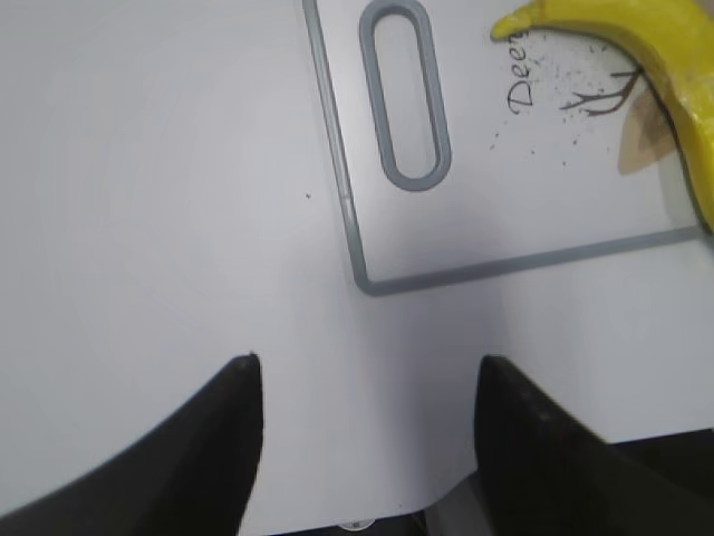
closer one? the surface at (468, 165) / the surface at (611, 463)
The surface at (611, 463).
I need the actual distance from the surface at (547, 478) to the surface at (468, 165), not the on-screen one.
25.6 cm.
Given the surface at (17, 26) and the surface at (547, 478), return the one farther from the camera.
The surface at (17, 26).
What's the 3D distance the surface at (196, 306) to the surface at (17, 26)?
19.8 cm.
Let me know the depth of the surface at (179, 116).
32.9 cm.
